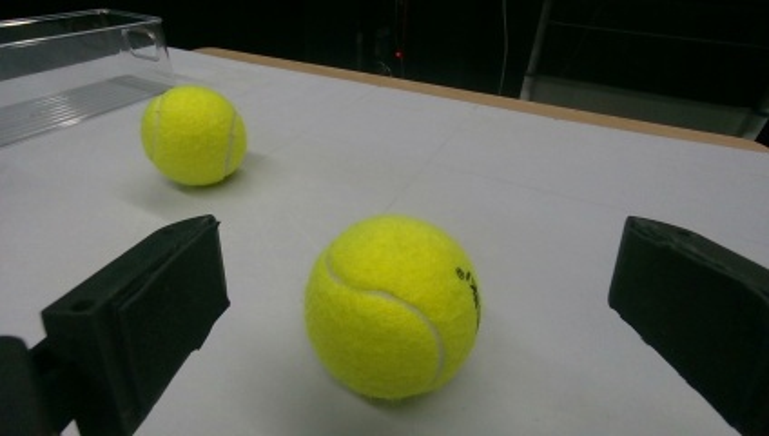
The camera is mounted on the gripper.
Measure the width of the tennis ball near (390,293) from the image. 59mm
